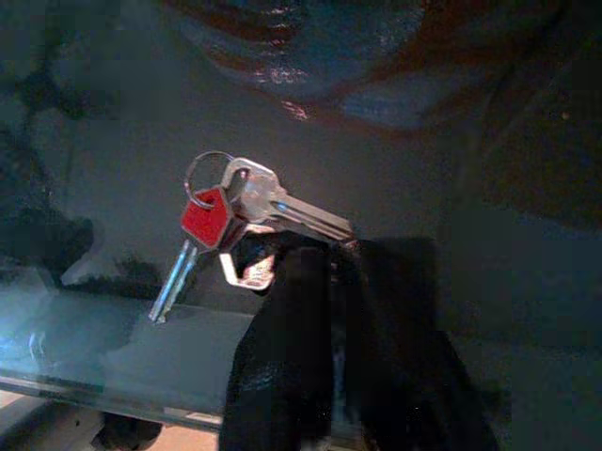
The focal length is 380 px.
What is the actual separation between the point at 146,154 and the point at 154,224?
0.081ft

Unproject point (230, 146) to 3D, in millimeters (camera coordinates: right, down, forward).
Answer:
(-22, -24, 121)

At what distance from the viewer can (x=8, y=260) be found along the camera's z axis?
14.9cm

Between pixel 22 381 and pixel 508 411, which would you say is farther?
pixel 22 381

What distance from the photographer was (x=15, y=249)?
148mm

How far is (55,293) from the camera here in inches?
5.68

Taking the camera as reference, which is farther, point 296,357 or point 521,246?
point 521,246

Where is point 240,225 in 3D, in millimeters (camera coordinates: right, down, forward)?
(-18, 1, 114)

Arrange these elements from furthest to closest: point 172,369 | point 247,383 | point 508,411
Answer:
point 172,369 > point 508,411 > point 247,383

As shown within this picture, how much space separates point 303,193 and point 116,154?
0.073m

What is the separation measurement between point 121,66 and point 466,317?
14.1 cm

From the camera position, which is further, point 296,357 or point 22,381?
point 22,381

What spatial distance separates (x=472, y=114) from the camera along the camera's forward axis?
0.102 m

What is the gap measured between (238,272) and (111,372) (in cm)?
5.2

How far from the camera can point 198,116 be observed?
0.414 feet

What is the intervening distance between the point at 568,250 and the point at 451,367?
4.9 centimetres

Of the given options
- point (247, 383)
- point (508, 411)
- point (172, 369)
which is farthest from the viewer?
point (172, 369)

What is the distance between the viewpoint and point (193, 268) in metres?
0.121

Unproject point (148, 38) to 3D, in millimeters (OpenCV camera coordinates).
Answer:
(-54, -65, 134)

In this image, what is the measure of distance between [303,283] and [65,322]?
0.107 m

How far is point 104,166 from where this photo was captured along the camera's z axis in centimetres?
13.9

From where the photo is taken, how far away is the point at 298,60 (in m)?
0.114

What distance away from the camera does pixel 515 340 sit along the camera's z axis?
3.68 inches
